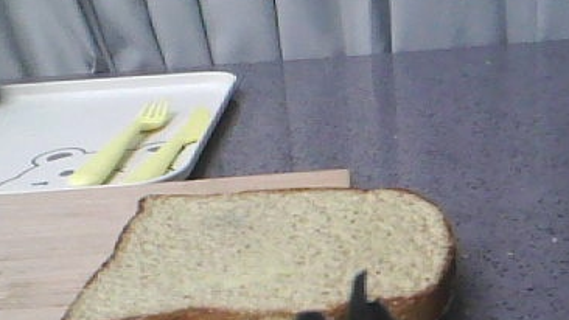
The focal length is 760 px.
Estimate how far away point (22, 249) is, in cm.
36.9
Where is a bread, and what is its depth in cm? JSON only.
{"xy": [207, 277], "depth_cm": 29.0}
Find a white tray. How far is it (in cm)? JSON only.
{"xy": [31, 132], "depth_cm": 59.4}
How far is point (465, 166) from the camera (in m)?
0.467
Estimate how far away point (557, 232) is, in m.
0.376
